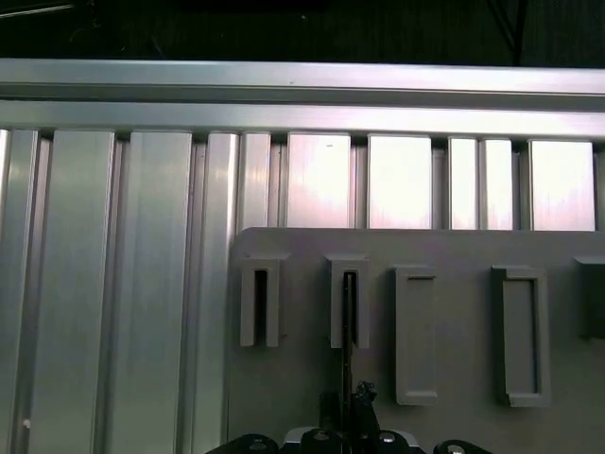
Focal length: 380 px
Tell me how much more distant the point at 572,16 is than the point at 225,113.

80.3 centimeters

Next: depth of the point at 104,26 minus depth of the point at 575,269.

78.8 centimeters

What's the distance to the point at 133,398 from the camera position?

17.5 centimeters

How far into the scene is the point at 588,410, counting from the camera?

17.2 centimeters

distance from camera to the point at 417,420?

17.1 centimeters

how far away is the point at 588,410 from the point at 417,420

8.0 centimeters

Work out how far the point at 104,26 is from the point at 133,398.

108.6 centimeters

